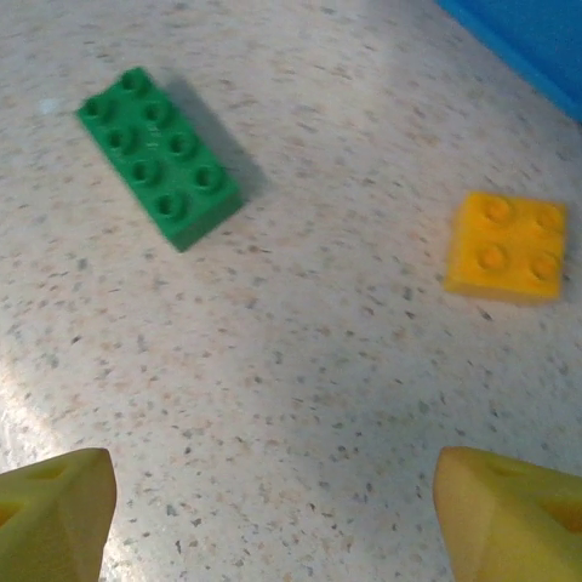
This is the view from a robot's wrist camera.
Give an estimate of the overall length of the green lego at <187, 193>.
2.5in

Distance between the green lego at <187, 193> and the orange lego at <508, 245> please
4.3in

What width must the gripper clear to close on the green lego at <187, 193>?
1.2in

